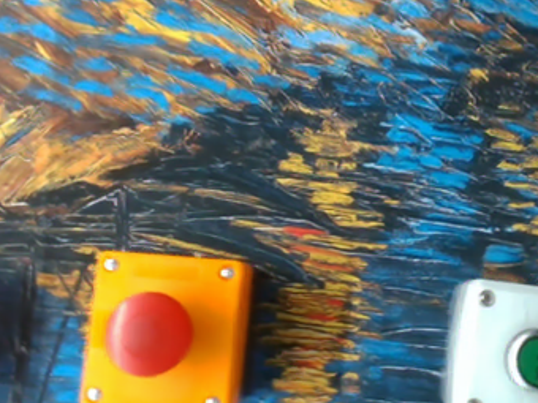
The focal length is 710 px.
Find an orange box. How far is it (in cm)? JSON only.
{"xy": [192, 391], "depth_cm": 35.2}
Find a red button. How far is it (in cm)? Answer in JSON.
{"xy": [149, 329], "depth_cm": 33.3}
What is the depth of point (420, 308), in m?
0.419
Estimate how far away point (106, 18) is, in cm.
43.9
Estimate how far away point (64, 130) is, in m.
0.432
